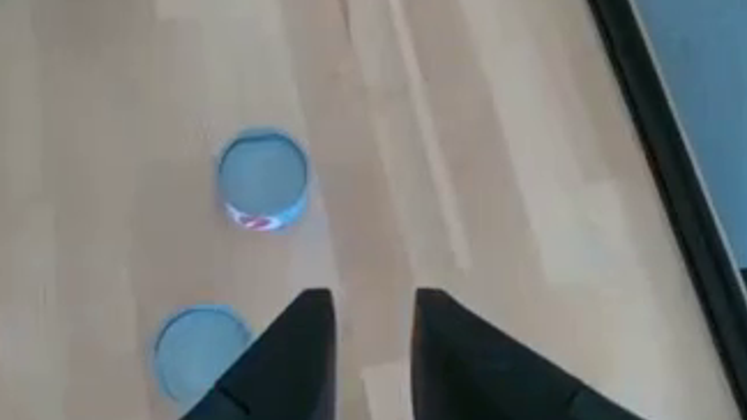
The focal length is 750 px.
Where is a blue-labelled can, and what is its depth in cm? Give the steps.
Position in the image: (266, 158)
Edge pixels: (262, 128), (262, 229)
Apparent size = 229 - 128 = 101 px
True size ~ 7.1 cm
Depth = focal length * true size / apparent size = 750 * 7.1 / 101 = 52.7 cm
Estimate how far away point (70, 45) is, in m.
0.57
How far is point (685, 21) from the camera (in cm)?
157.1
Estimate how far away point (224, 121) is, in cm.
55.2
